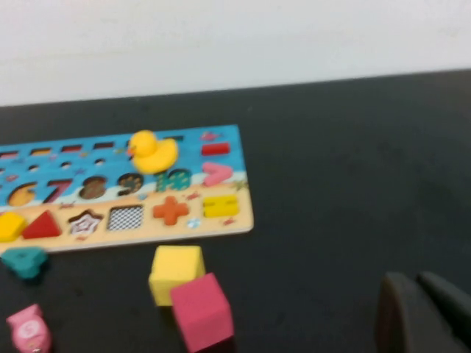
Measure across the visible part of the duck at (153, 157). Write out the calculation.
Physical size ≈ 3.7 cm
Edges: (153, 133), (153, 173)
Apparent size = 173 - 133 = 40 px
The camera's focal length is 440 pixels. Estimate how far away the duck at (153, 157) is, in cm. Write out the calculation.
Distance from the camera = focal length * physical size / apparent size = 440 * 3.7 / 40 = 40.7 cm
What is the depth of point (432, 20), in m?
0.513
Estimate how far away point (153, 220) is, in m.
0.383
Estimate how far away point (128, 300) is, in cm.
32.8
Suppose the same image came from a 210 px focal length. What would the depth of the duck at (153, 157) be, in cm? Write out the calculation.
Distance from the camera = focal length * physical size / apparent size = 210 * 3.7 / 40 = 19.4 cm
